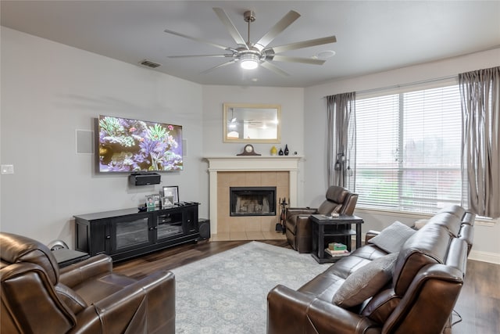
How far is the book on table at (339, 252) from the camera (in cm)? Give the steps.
Endpoints: (324, 251), (349, 253)
Physical span ≈ 34.4 cm
Span in the image = √((349 - 324)² + (253 - 251)²) = 25 px
Focal length ≈ 260 px
Depth = focal length × physical span / span in the image = 260 × 34.4 / 25 = 357.8 cm
